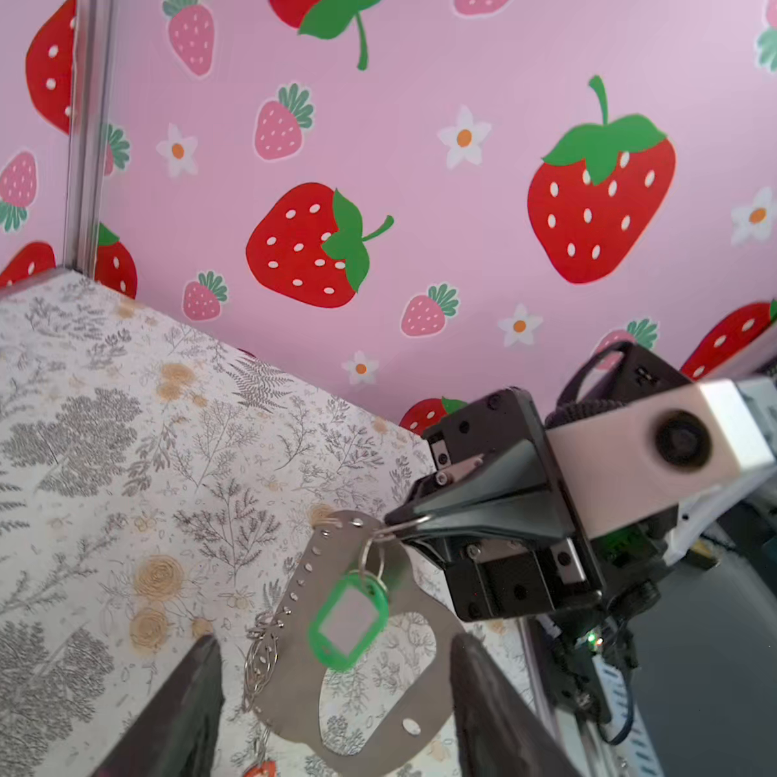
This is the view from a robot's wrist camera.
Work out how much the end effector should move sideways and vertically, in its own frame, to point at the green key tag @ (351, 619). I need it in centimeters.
Right 0.6 cm, down 4.7 cm.
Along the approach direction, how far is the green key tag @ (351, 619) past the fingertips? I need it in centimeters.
4.7 cm.
